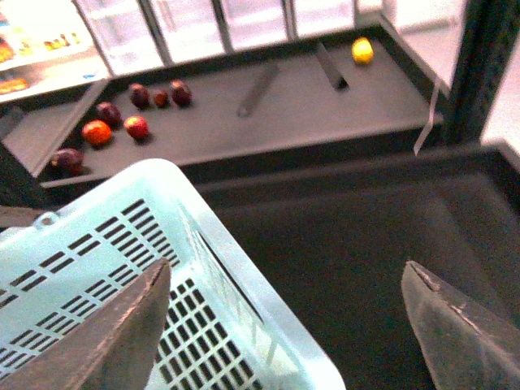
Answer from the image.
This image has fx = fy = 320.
To shift the view from the yellow fruit at (361, 48) toward the apple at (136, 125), should the camera pan right or left? left
Which sideways nudge to the apple is the risky one with the yellow fruit at (361, 48) nearby, left or right from the camera's view? right
In a NumPy image array indexed as img[row, col] with row 0 at the top, is the row index of the yellow fruit at (361, 48) smaller than that of the apple? yes
In a y-up frame laid over the photo, is the y component of the offset vector from the apple toward the yellow fruit at (361, 48) negative or positive? positive
